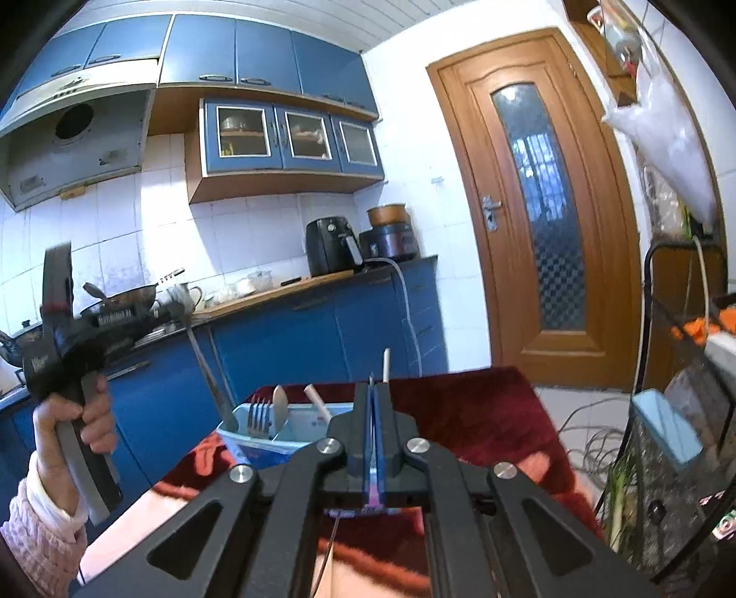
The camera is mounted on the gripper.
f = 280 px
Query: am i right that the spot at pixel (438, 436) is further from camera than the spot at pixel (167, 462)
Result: nope
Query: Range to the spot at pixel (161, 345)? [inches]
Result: 24.3 in
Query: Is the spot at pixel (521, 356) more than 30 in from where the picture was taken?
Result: yep
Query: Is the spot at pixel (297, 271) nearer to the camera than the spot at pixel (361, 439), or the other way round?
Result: the spot at pixel (361, 439)
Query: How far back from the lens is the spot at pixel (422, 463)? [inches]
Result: 2.8 in
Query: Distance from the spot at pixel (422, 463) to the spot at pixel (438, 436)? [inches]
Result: 12.5 in
